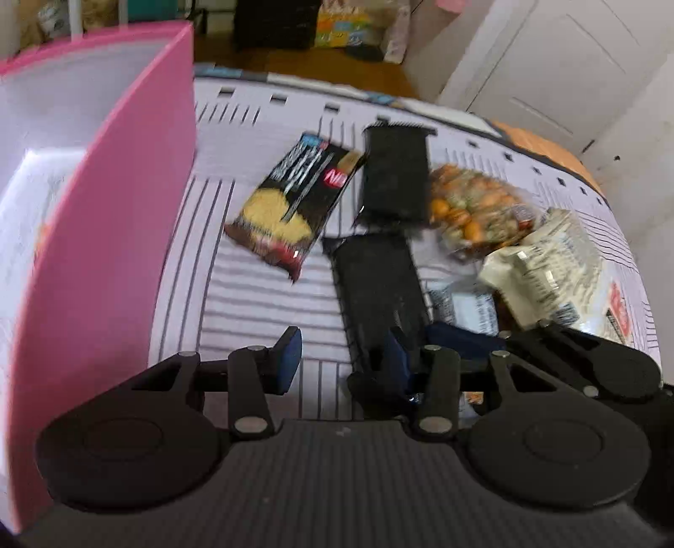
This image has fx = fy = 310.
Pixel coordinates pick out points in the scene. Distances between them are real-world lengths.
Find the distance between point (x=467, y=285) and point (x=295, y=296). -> I get 0.112 m.
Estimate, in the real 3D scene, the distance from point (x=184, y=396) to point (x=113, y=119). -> roughly 0.100 m
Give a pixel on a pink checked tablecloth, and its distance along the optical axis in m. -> I can't find the pink checked tablecloth in this picture.
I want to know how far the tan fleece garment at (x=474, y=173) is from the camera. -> I can't tell, because I don't see any tan fleece garment.
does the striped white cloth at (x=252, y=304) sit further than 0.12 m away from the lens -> yes
